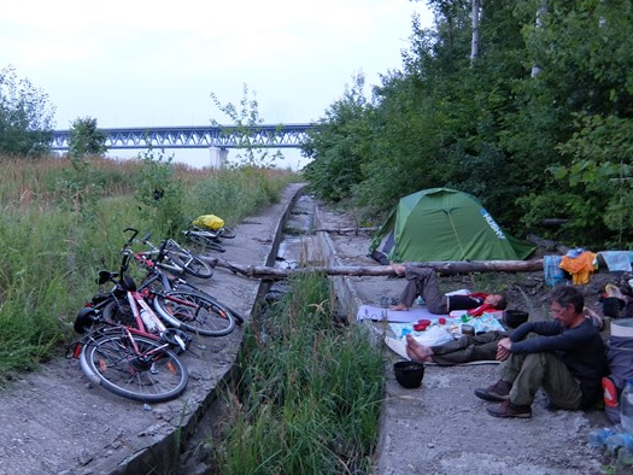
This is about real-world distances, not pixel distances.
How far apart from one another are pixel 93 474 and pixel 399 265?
5.41 metres

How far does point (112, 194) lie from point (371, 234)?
5799 millimetres

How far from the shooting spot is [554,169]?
597cm

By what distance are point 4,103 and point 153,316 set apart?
19935mm

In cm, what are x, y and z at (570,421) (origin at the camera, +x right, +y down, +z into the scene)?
(188, 136, 502)

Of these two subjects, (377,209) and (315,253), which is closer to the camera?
(315,253)

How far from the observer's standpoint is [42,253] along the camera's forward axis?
22.8 ft

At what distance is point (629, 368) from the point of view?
4733 millimetres

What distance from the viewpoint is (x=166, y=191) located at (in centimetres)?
1098

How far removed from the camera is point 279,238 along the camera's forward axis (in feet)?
54.5

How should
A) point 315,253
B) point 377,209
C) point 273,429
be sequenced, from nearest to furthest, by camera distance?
1. point 273,429
2. point 315,253
3. point 377,209

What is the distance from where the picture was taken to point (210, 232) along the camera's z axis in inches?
464

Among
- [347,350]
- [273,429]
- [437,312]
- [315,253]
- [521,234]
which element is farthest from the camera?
[521,234]

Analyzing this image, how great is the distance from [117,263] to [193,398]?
2890mm

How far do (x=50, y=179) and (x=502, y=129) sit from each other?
8.51 metres

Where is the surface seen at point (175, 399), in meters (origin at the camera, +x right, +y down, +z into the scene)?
(-1.13, 1.30, 5.49)

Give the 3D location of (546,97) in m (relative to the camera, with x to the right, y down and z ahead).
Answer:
(3.16, -1.92, 9.32)

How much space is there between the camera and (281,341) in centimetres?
715

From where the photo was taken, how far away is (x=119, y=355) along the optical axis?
5.72 meters

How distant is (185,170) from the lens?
978 inches

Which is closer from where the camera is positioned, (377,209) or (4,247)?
(4,247)

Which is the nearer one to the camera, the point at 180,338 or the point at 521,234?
the point at 180,338

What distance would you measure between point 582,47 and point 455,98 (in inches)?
357
